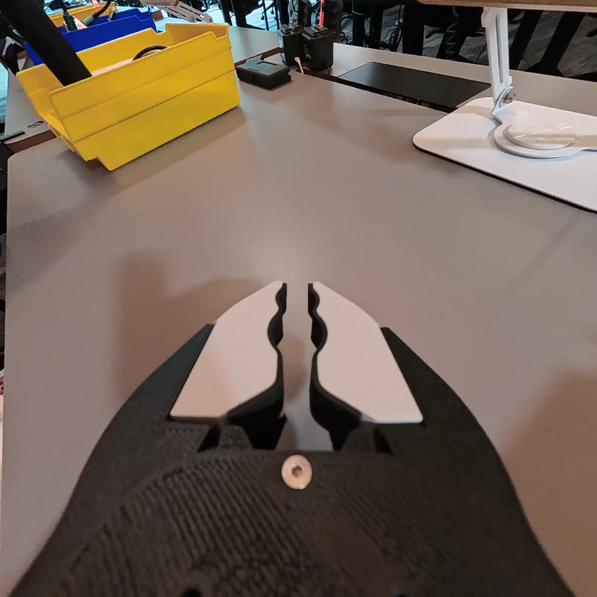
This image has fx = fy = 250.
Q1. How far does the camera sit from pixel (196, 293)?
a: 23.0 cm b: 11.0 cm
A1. a

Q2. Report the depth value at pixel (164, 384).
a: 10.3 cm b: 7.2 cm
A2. b

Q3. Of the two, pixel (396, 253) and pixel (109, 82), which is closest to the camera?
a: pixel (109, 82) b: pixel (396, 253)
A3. b

